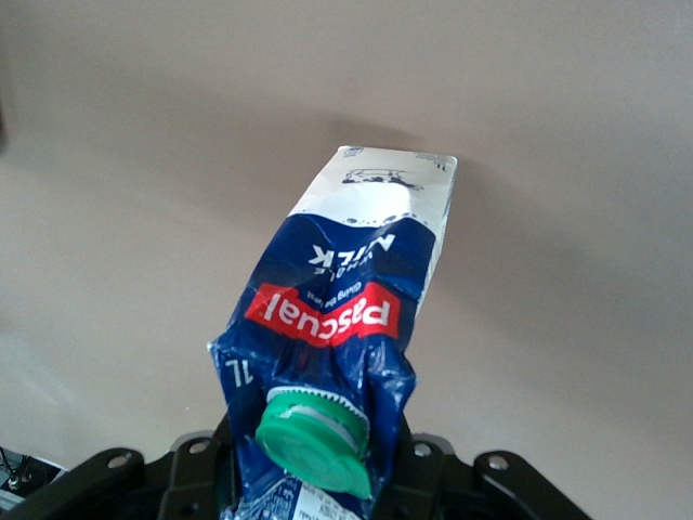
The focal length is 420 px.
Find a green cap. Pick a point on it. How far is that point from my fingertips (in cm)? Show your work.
Where the fingertips would meet: pixel (321, 414), depth ≈ 16.4 cm
Green cap: pixel (314, 428), depth ≈ 10.8 cm
Ahead = object depth - fingertip depth = 10.8 - 16.4 = -5.6 cm
Right of the fingertips ≈ 0.2 cm
Down from the fingertips ≈ -1.7 cm
Distance = √(ahead² + right² + down²) = √((-5.6)² + 0.2² + (-1.7)²) = 5.9 cm
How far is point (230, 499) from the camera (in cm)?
12.2
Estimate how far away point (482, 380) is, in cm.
40.6
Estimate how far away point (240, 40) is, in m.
0.285
